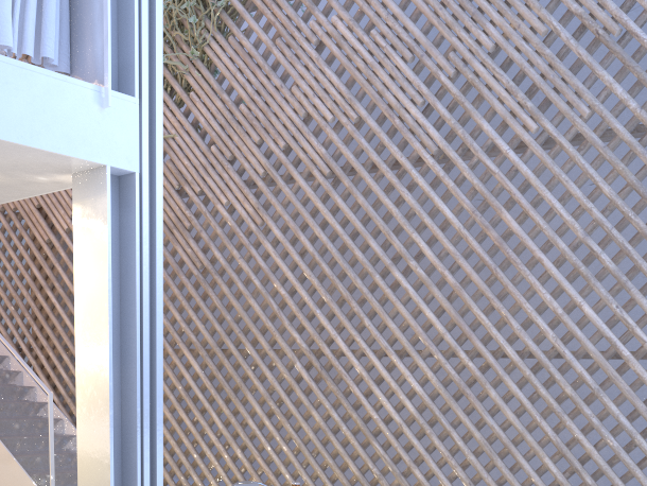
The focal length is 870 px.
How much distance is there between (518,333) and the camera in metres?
3.43

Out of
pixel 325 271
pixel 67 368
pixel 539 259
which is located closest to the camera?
pixel 539 259

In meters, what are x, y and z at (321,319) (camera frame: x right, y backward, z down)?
(-0.01, -4.00, 0.33)

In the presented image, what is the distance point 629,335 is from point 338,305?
131 cm

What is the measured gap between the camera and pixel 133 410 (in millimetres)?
2180

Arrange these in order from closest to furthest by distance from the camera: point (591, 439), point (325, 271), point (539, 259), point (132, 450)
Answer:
point (132, 450), point (539, 259), point (325, 271), point (591, 439)

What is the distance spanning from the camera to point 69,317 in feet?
16.7

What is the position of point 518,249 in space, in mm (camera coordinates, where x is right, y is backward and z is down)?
(753, -3558, 34)

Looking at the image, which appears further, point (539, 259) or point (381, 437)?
point (381, 437)

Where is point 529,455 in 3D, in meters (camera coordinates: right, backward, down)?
(0.81, -3.37, 0.80)

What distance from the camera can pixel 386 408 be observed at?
3.73 meters

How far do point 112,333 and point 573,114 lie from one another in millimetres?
1990

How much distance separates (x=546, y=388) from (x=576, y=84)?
107 centimetres

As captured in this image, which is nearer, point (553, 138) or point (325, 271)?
point (553, 138)

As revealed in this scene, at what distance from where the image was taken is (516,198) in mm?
3538

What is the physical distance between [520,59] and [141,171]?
184 cm

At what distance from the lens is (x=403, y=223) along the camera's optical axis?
150 inches

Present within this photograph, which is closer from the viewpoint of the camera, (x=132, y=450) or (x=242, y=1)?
(x=132, y=450)

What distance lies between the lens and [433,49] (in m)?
3.86

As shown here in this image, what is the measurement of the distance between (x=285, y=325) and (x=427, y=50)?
1245 millimetres

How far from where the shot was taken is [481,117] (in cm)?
369

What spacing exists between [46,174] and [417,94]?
6.31 feet

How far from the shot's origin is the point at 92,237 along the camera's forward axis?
87.2 inches
